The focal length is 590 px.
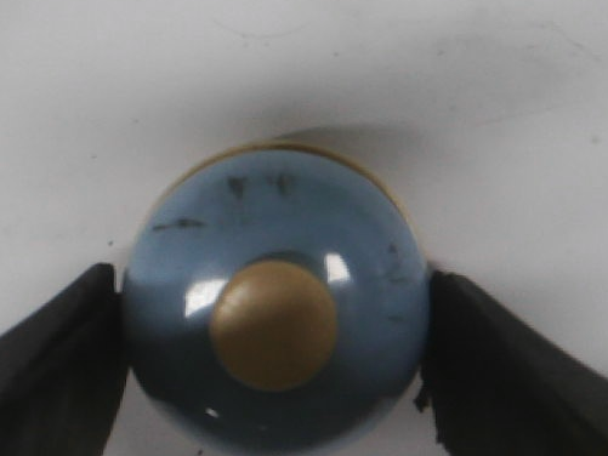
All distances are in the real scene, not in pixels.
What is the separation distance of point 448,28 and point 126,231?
0.086 meters

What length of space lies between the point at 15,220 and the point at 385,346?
0.088m

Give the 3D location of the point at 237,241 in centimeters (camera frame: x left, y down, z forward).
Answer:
(1.1, 0.2, 9.6)

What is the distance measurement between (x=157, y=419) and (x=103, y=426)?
30 mm

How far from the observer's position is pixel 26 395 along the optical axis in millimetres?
80

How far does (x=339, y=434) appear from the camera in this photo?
0.350 feet

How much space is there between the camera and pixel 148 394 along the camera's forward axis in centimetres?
10.4

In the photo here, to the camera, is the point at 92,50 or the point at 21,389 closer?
the point at 21,389

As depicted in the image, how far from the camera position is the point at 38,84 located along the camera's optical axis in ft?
0.433

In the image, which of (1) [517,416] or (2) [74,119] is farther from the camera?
(2) [74,119]

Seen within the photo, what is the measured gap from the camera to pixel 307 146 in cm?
13.4

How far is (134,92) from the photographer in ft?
0.435

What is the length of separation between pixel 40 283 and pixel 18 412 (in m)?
0.061

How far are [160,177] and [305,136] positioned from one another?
34 mm

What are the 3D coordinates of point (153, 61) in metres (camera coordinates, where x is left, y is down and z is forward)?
(0.034, -0.038, 0.132)

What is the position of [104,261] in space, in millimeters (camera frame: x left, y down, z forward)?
(45, 8, 135)

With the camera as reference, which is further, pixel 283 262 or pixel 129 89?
pixel 129 89

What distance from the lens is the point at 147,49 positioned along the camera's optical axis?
0.433ft

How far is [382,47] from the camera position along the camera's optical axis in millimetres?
133

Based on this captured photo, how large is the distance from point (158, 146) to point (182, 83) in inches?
0.61

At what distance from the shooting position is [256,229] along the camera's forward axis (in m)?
0.096
